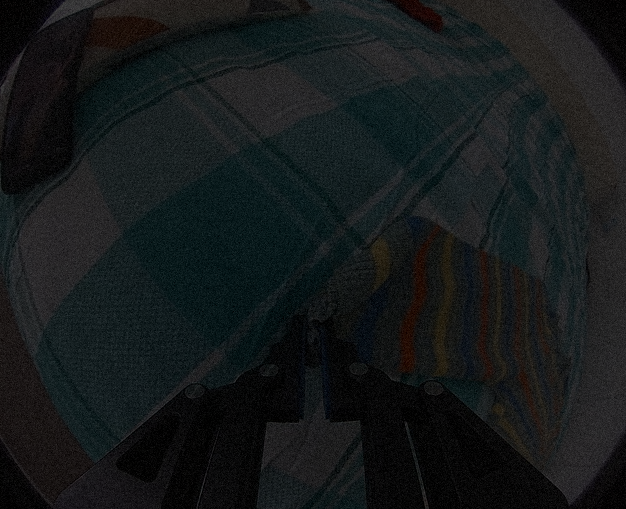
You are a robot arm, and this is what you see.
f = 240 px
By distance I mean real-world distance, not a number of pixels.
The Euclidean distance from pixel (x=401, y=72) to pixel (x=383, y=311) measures 0.258 meters.
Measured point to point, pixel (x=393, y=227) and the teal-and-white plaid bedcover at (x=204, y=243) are 0.104 meters apart.
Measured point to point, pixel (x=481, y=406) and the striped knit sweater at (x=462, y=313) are 0.110 meters apart.
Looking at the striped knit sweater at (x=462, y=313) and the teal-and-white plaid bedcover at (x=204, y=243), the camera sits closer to the teal-and-white plaid bedcover.
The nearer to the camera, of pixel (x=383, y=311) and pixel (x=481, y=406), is pixel (x=383, y=311).
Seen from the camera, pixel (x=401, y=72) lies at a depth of 0.197 meters.
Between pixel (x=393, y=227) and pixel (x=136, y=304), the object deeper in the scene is pixel (x=393, y=227).
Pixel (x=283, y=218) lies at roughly 0.122 meters from the camera.
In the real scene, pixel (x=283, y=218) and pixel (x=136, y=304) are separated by 0.084 meters, point to point.
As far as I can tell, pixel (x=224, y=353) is 0.096 meters from the camera.
